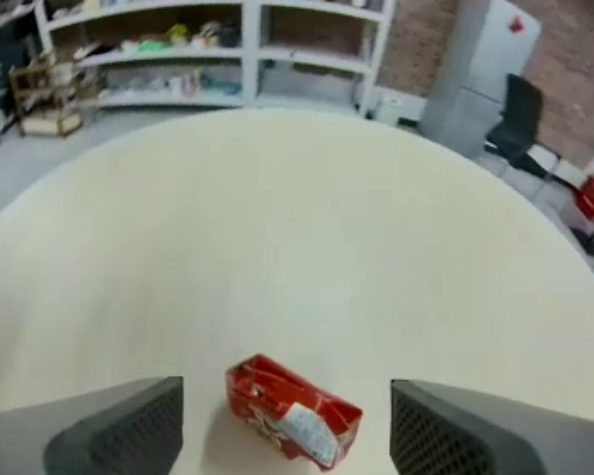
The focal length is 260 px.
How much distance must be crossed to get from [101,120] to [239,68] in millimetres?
1464

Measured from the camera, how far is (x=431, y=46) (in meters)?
2.217

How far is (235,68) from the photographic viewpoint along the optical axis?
2299 mm

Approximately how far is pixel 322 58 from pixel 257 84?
0.612 m

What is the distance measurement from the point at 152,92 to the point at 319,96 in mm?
1661

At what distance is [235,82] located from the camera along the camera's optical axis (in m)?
2.390

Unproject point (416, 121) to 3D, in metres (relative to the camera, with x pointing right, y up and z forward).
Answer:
(1.415, 1.376, 2.815)

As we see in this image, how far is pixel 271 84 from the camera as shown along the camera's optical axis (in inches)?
97.83

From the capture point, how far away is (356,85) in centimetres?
252.6

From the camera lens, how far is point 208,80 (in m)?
2.327

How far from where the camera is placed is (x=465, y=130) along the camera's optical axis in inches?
90.62

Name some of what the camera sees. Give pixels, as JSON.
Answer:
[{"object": "wrapper", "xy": [291, 409]}]

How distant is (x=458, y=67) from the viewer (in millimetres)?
2029

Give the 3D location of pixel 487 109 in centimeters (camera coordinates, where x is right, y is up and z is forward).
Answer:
(186.6, 126.2, 210.8)

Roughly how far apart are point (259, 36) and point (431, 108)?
6.235 ft
